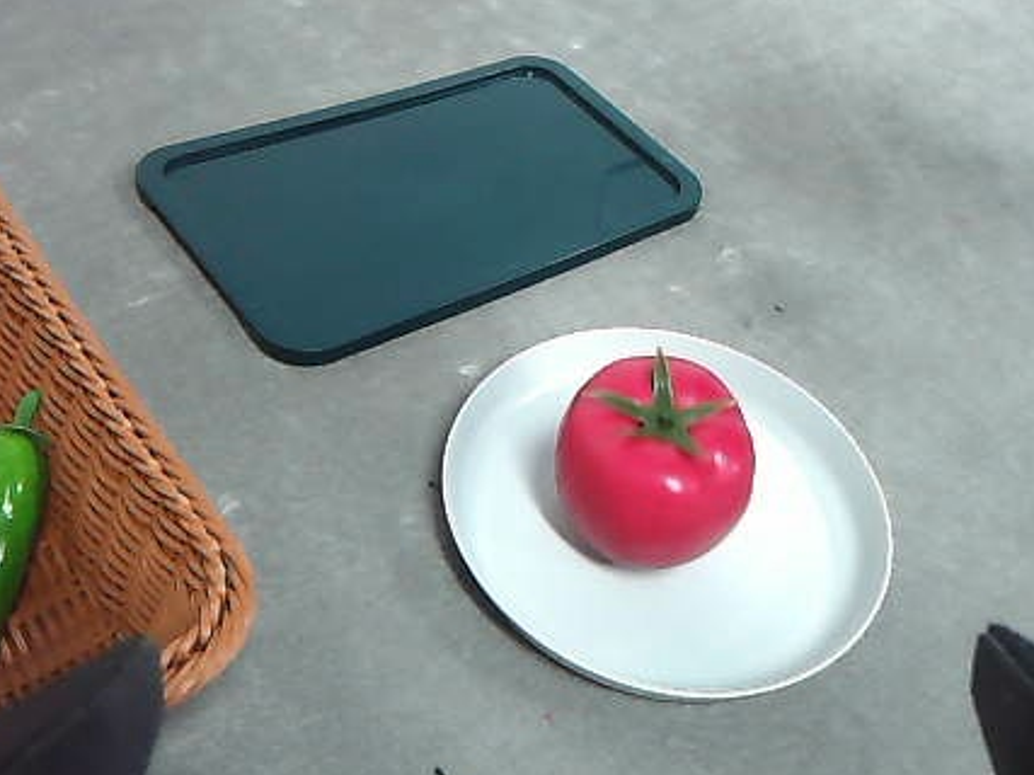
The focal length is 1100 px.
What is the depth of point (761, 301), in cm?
57.3
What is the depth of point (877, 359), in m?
0.556
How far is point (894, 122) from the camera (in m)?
0.718
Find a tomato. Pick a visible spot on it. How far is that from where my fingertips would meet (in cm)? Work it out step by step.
Where the fingertips would meet: pixel (581, 662), depth ≈ 12.3 cm
Tomato: pixel (655, 451), depth ≈ 41.4 cm
Forward = object depth - fingertip depth = 41.4 - 12.3 = 29.1 cm
Right of the fingertips ≈ 3.0 cm
Down from the fingertips ≈ -1.0 cm
Straight-line distance = √(forward² + right² + down²) = √(29.1² + 3.0² + (-1.0)²) = 29.3 cm
